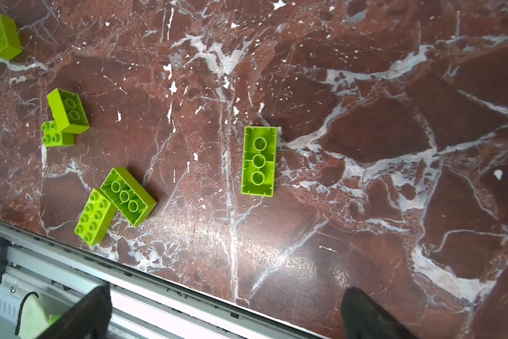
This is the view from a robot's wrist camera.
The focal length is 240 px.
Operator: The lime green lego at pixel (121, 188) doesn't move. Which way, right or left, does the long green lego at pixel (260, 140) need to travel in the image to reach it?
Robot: left
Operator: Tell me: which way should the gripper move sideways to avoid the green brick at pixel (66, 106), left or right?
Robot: right
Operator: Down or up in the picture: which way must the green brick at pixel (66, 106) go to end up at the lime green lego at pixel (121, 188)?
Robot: down
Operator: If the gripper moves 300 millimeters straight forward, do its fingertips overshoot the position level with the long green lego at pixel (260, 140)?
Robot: yes
